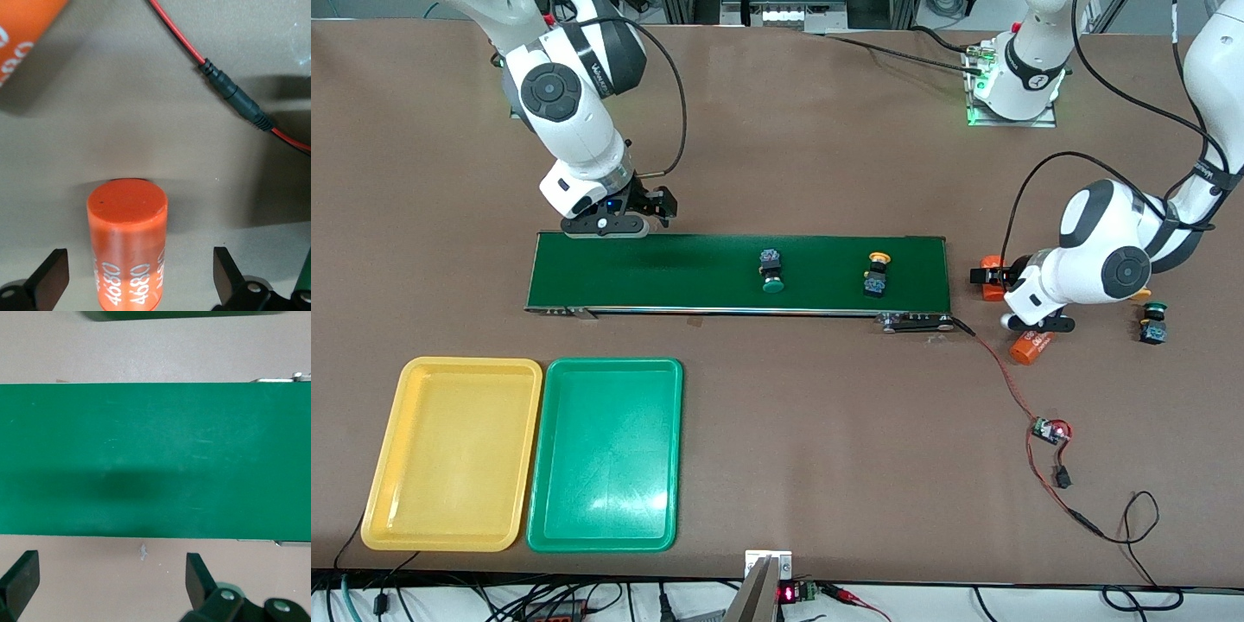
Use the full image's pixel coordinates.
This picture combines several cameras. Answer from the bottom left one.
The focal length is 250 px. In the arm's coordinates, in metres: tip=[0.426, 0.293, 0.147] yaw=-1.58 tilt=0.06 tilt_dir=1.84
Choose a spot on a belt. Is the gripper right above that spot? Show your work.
Belt: pixel (130, 460)
Where the gripper would land: (124, 516)
Error right in the picture: about 0.006 m
Error up in the picture: about 0.056 m
Picture right, in the arm's axes = (cos(yaw), sin(yaw)) = (cos(-1.58), sin(-1.58)) = (-0.009, -1.000)
Picture up, in the arm's axes = (-sin(yaw), cos(yaw)) = (1.000, -0.009)
Move = error right * picture right + error up * picture up = 0.006 * (-0.009, -1.000) + 0.056 * (1.000, -0.009) = (0.056, -0.007) m
Goal = tip + move = (0.426, 0.293) + (0.056, -0.007) = (0.482, 0.286) m
Distance to move = sqrt(0.056^2 + (-0.007)^2) = 0.056 m
Lined up (within 0.02 m)? 0.056 >= 0.02, so no
